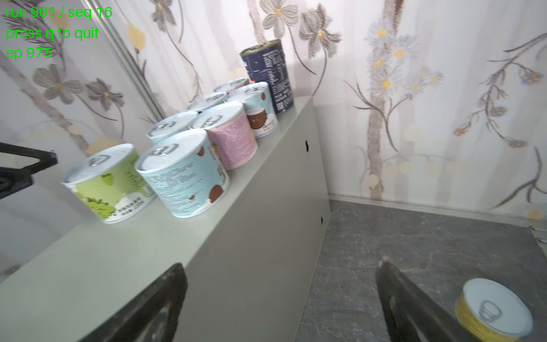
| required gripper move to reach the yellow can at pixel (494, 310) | Right: 0.336 m, down: 0.241 m and forward: 0.107 m. |
